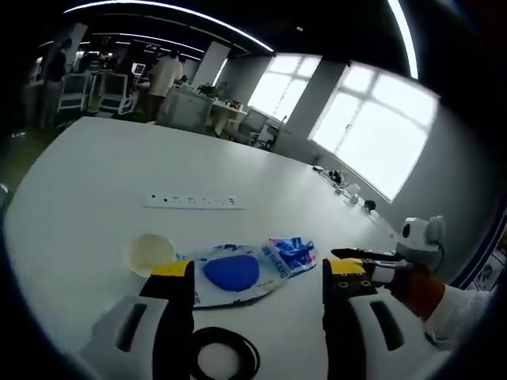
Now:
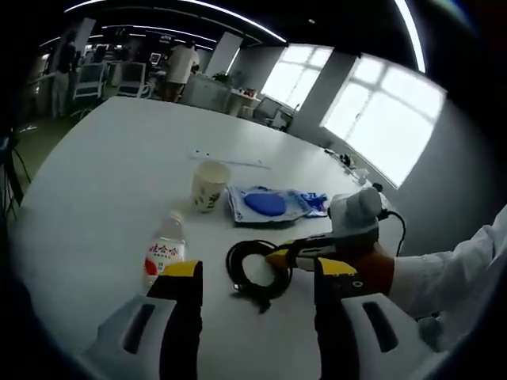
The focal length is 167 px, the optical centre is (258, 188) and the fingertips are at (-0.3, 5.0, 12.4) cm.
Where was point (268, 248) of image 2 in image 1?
[232, 337]
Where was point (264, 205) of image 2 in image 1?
[230, 276]
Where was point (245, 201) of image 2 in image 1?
[205, 273]
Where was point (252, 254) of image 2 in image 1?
[214, 343]
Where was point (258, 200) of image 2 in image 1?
[222, 270]
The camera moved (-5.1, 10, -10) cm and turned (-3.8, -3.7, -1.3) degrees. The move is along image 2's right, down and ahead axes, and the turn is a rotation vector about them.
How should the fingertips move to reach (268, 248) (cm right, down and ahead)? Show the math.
In image 1: (232, 337)
Lens distortion: too large to triangulate
Estimated depth ≈ 29.2 cm
Right of the camera ≈ 1.8 cm
Down from the camera ≈ 11.1 cm
From the fingertips = (right, down, depth) − fingertips = (1.8, 11.1, 29.2) − (-0.3, 5.0, 12.4) = (2.1, 6.1, 16.8) cm
Would closing now pinch that exact spot? no
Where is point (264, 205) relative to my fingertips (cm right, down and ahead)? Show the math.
In image 1: (230, 276)
Lens distortion: too large to triangulate
Estimated depth ≈ 37.7 cm
Right of the camera = (x − centre x) × depth / focal length = (264 − 258) × 37.7 / 167 = 1.4 cm
Down from the camera = (y − centre y) × depth / focal length = (205 − 188) × 37.7 / 167 = 3.8 cm
From the fingertips = (right, down, depth) − fingertips = (1.4, 3.8, 37.7) − (-0.3, 5.0, 12.4) = (1.7, -1.2, 25.3) cm
Would closing now pinch that exact spot? no
